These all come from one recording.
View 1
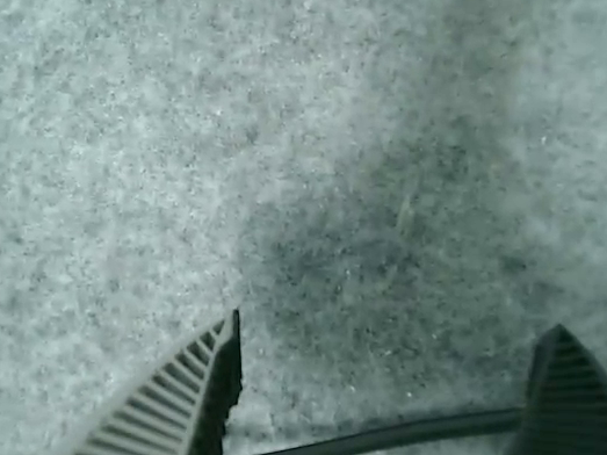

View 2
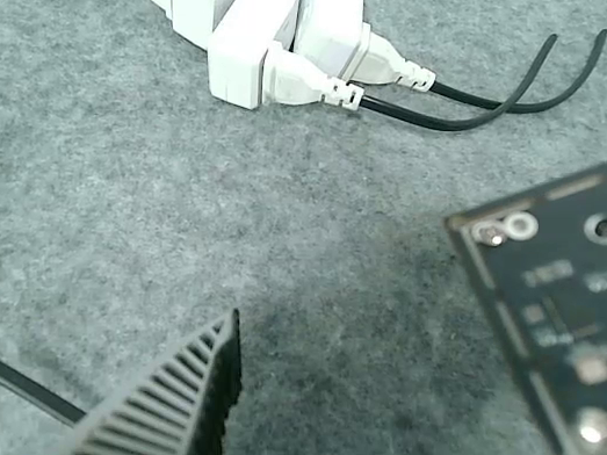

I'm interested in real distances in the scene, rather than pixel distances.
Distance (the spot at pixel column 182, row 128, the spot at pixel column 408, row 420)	0.106 m.
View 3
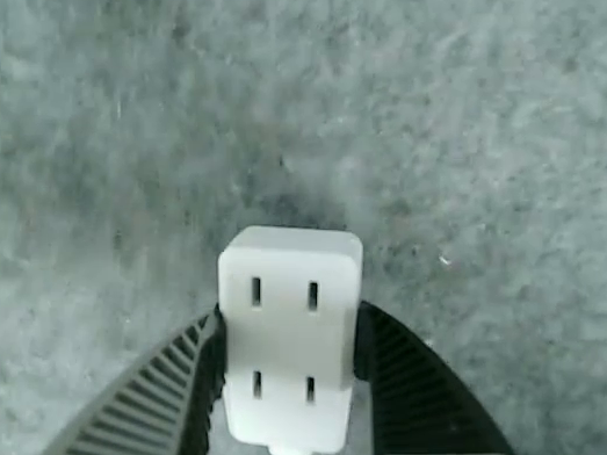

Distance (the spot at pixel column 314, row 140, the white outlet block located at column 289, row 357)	0.049 m.
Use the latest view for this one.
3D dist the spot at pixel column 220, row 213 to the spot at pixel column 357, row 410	0.071 m.
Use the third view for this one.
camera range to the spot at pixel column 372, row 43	0.111 m.
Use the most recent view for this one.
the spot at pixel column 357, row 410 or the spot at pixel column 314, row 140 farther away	The spot at pixel column 357, row 410.
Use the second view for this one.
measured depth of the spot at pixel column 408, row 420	0.148 m.
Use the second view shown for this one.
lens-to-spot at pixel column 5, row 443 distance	0.127 m.
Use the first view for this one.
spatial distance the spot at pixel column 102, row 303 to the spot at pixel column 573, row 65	0.151 m.
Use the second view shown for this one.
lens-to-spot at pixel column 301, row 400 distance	0.143 m.
